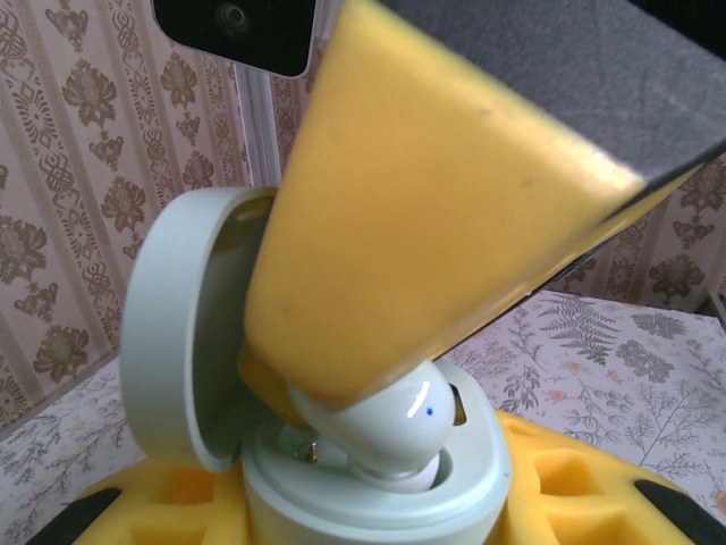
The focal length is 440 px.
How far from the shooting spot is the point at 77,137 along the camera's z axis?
50.3 cm

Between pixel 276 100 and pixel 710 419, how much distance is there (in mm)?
737

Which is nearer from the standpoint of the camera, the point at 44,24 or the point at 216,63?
the point at 44,24

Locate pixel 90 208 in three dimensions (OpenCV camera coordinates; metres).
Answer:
(-0.334, -0.078, 0.529)

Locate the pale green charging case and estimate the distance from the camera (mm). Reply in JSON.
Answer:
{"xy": [482, 471], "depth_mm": 63}

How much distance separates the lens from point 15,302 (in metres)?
0.47

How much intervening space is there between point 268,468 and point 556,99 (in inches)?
2.25

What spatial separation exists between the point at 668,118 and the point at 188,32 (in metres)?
0.12

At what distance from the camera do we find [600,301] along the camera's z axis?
620 mm

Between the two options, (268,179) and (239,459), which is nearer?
(239,459)

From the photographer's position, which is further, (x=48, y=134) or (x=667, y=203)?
(x=667, y=203)

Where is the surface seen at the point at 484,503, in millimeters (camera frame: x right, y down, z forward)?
(16, 32, 60)

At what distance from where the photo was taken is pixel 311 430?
0.209ft

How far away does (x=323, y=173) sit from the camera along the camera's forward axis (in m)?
0.04

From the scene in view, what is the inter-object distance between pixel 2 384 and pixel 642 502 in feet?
1.96

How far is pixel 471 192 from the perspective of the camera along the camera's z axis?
3.9cm

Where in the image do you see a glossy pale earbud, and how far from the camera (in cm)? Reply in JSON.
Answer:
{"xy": [397, 426], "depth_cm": 5.1}

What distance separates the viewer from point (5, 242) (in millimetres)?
450

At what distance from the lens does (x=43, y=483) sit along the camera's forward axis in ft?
1.29
